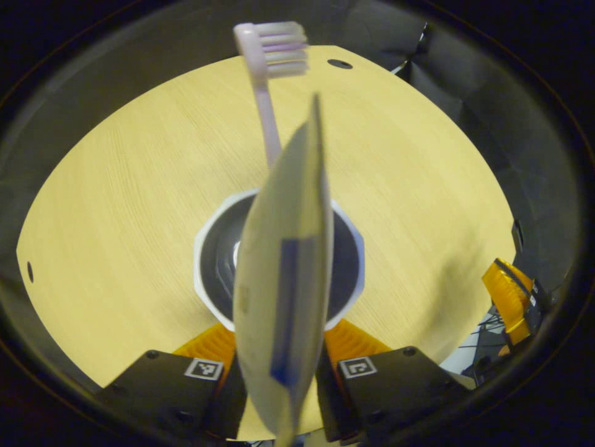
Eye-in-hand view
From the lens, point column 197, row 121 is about 200 mm away.
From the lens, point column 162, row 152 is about 191 mm away.
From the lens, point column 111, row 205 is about 176 mm away.
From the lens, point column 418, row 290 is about 222 mm away.
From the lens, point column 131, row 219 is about 180 mm away.
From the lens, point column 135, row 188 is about 183 mm away.
